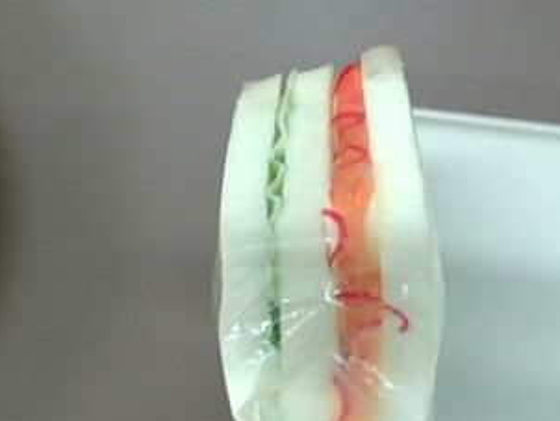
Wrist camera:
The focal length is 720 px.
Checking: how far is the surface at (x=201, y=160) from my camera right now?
14.3 in
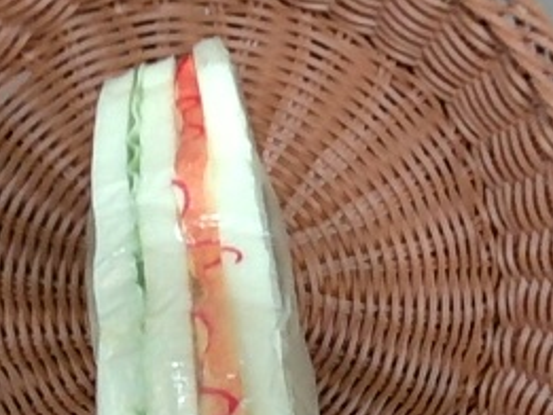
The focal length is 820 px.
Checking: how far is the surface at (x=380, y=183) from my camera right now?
11.9 in
